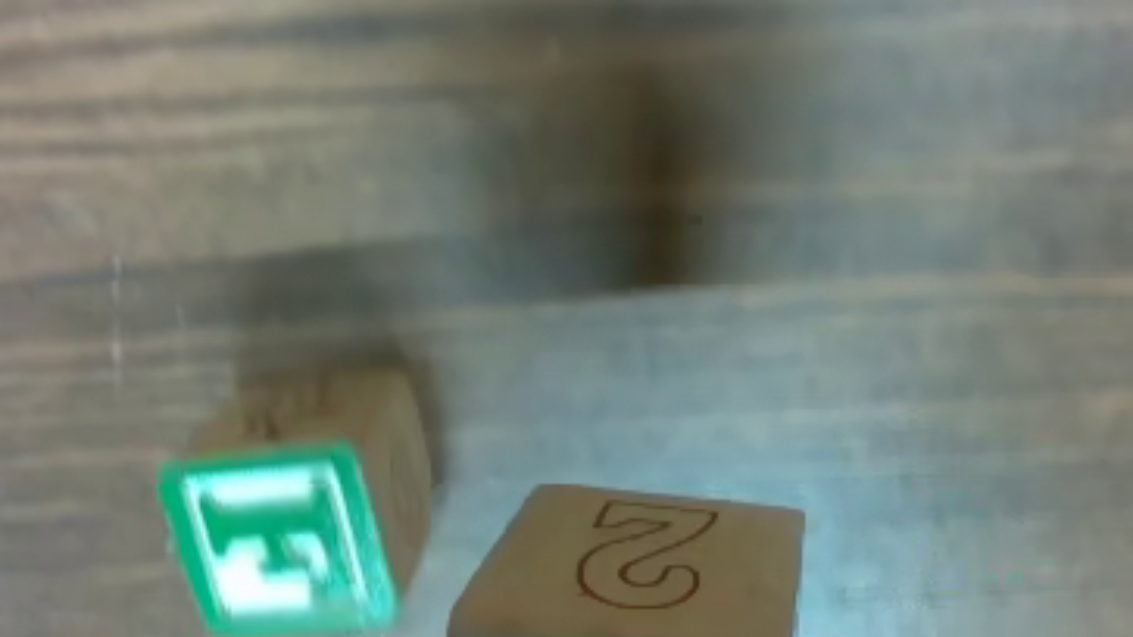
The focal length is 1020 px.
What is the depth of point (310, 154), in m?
0.153
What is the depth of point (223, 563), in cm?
14.3
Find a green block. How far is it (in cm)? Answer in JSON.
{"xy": [273, 523], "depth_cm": 14.0}
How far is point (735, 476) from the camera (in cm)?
16.9
